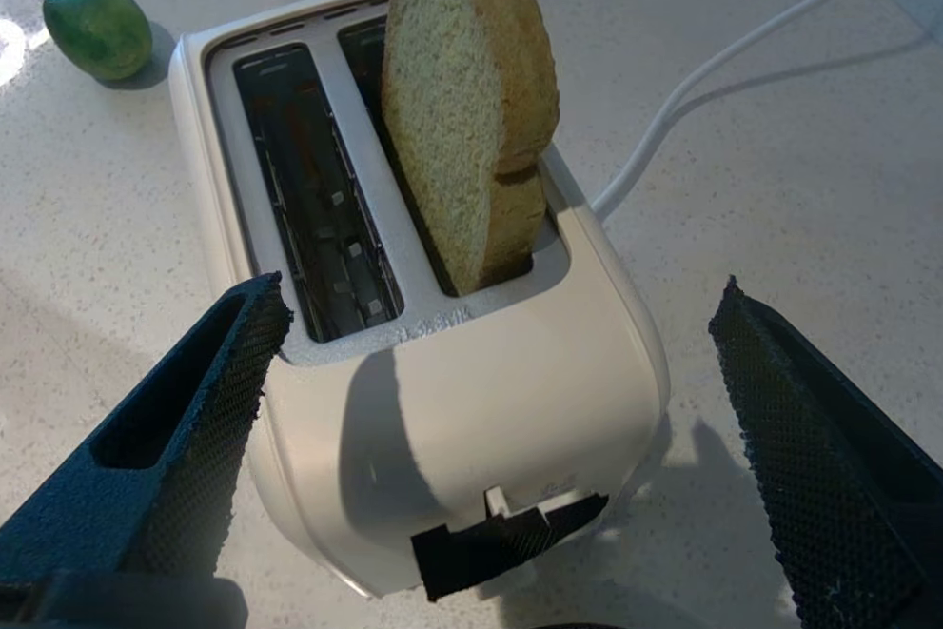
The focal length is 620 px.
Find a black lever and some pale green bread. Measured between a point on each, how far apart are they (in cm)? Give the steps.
Black lever: pixel (510, 544), depth ≈ 16.6 cm
Pale green bread: pixel (467, 130), depth ≈ 16.5 cm
Difference in the image plane ≈ 11.3 cm
Depth difference = 16.6 − 16.5 = 0.1 cm
Total distance = √(difference in the image plane² + depth difference²) = √(11.3² + 0.1²) = 11.3 cm
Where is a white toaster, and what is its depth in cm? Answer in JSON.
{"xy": [496, 398], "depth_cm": 16.6}
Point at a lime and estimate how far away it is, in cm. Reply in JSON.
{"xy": [98, 30], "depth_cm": 40.9}
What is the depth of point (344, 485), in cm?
16.4
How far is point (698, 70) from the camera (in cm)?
39.3
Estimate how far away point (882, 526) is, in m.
0.072
